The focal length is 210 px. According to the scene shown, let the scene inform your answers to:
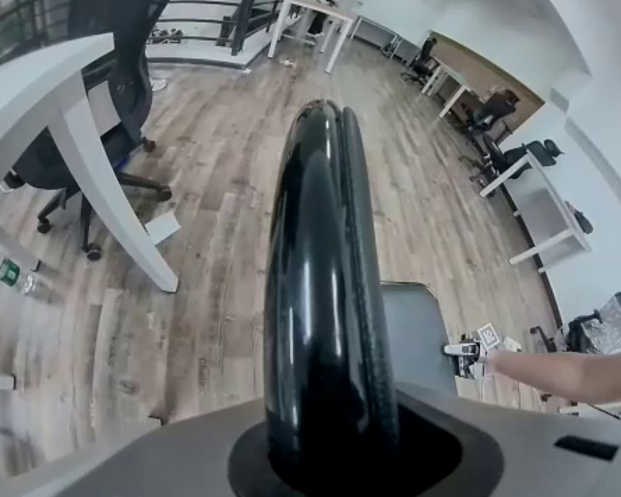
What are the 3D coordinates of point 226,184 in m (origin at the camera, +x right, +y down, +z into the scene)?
(-0.423, -0.321, 1.062)

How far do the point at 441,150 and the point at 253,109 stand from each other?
2151 mm

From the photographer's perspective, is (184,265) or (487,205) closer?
(184,265)

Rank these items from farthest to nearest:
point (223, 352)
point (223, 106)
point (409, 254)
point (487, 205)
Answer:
point (487, 205), point (223, 106), point (409, 254), point (223, 352)

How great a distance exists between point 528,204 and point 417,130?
1904 mm

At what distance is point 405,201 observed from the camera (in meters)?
1.408

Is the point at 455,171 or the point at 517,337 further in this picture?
the point at 455,171

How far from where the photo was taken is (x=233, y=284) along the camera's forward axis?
0.832 metres

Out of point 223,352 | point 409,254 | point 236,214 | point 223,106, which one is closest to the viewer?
point 223,352

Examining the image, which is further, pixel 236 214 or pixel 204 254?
pixel 236 214

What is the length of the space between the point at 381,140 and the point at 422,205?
2.495ft

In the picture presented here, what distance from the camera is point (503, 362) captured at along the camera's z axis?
368 mm

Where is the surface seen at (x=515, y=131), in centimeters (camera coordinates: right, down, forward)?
(296.0, -197.2, 213.3)

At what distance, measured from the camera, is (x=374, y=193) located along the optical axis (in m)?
1.346

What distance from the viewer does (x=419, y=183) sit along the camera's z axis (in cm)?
160.8

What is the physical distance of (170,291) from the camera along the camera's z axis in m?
0.738

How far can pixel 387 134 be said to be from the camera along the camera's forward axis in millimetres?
1876

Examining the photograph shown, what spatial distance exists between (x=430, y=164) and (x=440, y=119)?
206.9cm

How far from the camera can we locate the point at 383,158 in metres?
1.613

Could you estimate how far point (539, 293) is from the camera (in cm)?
150.5

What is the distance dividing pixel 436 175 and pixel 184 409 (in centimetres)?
241.8

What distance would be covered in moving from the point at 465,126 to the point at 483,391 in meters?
4.332

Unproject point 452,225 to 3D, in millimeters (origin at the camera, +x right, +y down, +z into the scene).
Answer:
(1136, -223, 1472)
